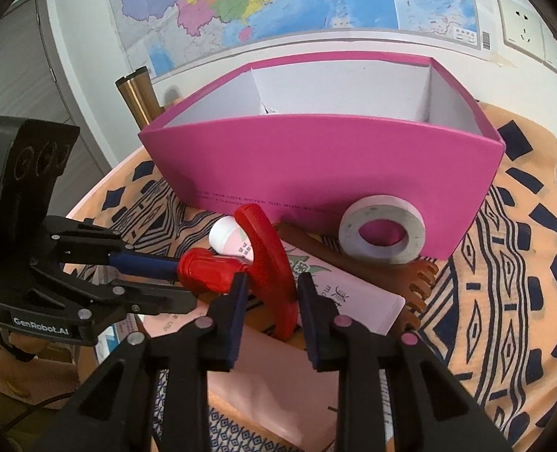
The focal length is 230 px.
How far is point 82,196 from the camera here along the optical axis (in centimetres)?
100.0

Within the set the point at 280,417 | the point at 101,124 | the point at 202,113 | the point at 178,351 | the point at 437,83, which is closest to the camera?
the point at 178,351

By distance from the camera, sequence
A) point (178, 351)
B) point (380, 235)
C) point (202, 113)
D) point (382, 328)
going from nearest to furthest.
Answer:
point (178, 351), point (382, 328), point (380, 235), point (202, 113)

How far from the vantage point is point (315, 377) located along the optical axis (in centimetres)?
10.5

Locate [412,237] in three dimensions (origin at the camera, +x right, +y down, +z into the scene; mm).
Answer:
(85, 8, 126)

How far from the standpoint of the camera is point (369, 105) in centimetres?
28.9

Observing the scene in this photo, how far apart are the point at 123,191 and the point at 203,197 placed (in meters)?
0.23

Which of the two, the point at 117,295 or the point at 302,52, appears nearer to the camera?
the point at 117,295

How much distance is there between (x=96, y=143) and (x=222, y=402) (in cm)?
153.8

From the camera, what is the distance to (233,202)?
0.20m

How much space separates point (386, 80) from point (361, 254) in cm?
25.9

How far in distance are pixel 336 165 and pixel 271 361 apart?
11.9cm

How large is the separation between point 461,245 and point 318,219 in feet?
0.42

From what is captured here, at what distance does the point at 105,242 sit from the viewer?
13.1 cm

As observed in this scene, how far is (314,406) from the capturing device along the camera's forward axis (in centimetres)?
9.4

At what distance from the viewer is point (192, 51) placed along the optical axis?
0.39m

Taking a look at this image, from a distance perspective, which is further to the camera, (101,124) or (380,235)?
(101,124)

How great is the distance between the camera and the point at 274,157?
5.54 inches

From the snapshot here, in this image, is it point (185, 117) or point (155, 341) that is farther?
point (185, 117)

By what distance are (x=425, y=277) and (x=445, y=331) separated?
0.04m

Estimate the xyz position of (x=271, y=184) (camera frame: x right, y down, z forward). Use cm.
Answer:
(-0.5, -3.0, 16.3)

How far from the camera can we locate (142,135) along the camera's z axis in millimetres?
181

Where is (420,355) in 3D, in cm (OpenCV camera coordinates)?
(4.8, 4.4, 5.6)
